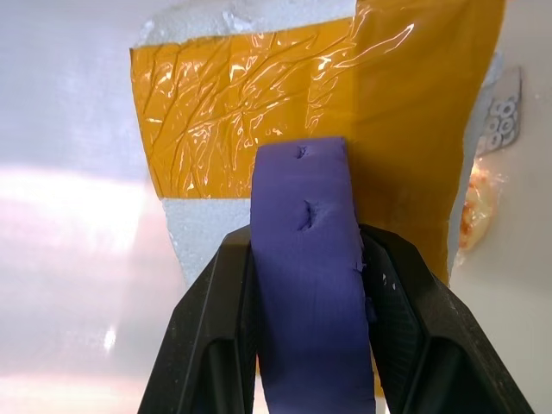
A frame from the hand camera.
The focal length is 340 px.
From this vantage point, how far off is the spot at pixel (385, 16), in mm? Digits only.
89
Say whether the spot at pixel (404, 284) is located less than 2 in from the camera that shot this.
no
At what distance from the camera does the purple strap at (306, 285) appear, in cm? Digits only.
7.3
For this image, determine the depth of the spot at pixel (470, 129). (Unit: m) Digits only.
0.100
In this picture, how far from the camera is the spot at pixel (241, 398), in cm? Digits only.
6.4
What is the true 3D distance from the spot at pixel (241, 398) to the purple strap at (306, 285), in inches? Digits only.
1.0
